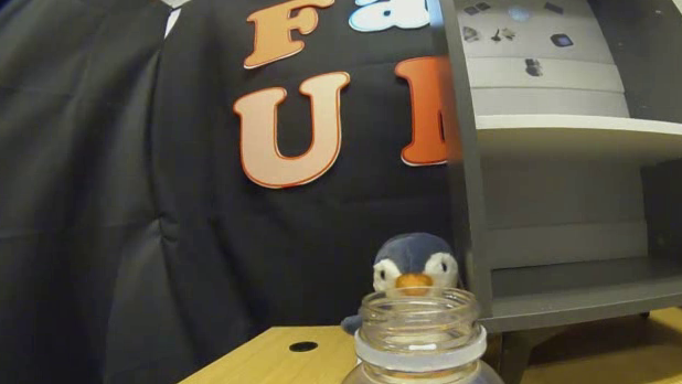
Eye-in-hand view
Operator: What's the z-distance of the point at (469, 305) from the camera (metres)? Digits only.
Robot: 0.092
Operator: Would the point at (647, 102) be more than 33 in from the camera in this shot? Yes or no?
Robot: no
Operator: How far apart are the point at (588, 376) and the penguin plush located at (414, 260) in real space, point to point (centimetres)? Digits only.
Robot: 29.3
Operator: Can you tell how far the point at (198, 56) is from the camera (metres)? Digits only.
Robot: 1.048
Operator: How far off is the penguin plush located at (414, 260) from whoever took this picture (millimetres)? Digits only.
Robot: 369
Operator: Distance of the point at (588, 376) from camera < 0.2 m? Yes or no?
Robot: no
